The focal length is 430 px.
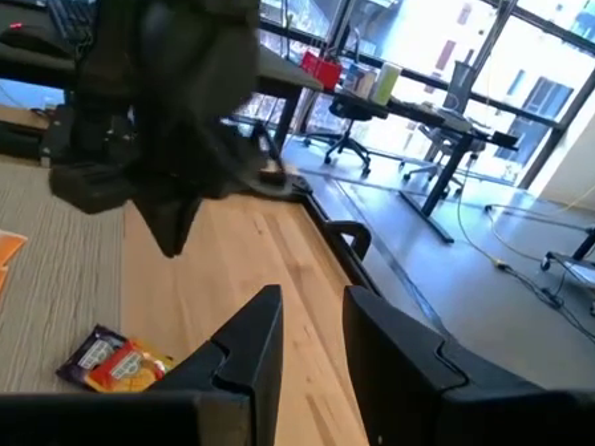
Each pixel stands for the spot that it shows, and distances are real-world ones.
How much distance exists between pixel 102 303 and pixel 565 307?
129.16 inches

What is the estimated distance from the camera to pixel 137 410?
34 millimetres

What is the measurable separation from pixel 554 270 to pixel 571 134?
2147mm

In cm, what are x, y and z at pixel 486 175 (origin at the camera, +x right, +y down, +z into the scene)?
(215.4, -53.6, 500.8)

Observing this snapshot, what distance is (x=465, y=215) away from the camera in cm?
390.4

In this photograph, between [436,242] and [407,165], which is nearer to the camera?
[436,242]

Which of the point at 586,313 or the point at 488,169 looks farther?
the point at 488,169

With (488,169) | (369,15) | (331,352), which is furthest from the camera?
(488,169)

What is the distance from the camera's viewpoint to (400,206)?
11.609 feet

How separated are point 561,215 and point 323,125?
9.746 feet

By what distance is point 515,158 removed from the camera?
16.286ft

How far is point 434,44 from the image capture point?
388.1cm

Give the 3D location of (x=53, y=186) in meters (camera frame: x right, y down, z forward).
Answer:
(-0.168, -0.025, 0.289)

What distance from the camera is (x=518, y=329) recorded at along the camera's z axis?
248.9 cm

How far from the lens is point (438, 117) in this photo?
2.694 m

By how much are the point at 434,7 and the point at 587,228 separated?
2891 millimetres

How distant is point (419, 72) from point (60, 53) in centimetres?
366.5

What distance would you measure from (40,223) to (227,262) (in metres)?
0.221

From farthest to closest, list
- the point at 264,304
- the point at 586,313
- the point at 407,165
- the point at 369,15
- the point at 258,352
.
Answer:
1. the point at 407,165
2. the point at 369,15
3. the point at 586,313
4. the point at 264,304
5. the point at 258,352

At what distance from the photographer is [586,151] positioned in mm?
4848

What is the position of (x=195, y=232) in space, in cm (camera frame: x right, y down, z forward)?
(-13.8, 1.4, 57.8)

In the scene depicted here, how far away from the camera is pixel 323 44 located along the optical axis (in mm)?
3577

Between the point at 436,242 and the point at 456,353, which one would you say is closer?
the point at 456,353
